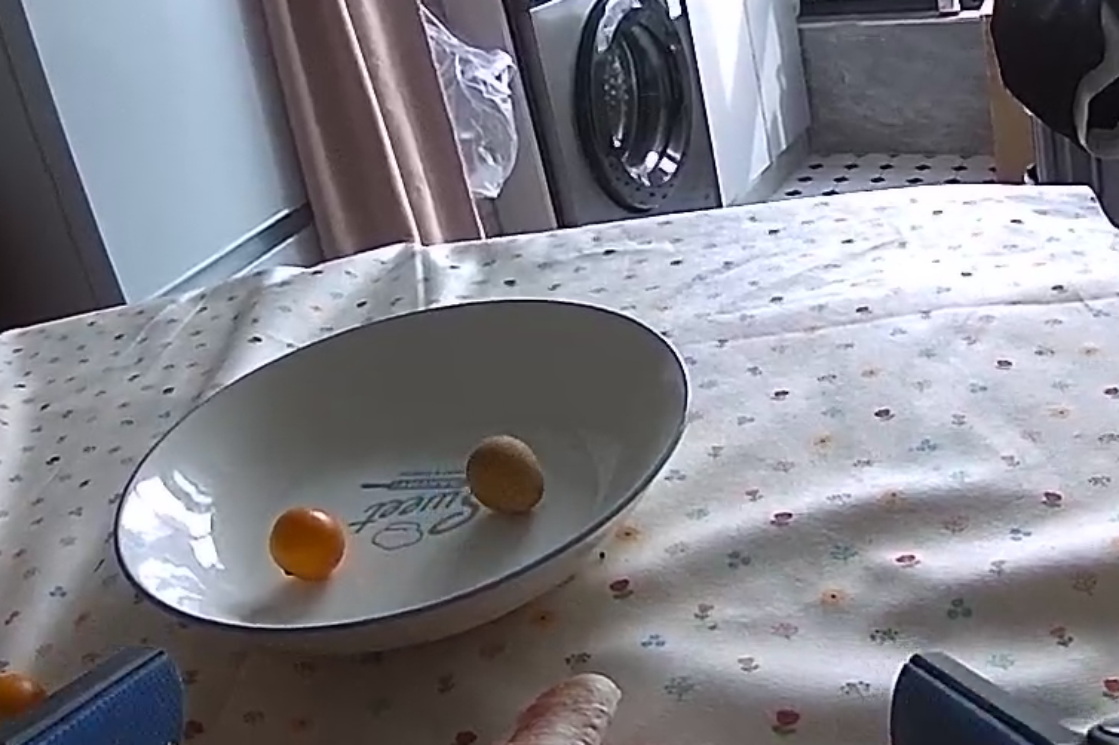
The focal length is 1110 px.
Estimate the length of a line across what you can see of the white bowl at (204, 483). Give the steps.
Real size ≈ 20.1 cm
Edge pixels: (117, 562), (690, 401)
Size in pixels = √((690 - 117)² + (562 - 401)²) = 595 px
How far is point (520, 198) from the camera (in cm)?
181.9
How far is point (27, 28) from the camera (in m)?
1.044
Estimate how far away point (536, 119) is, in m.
1.842
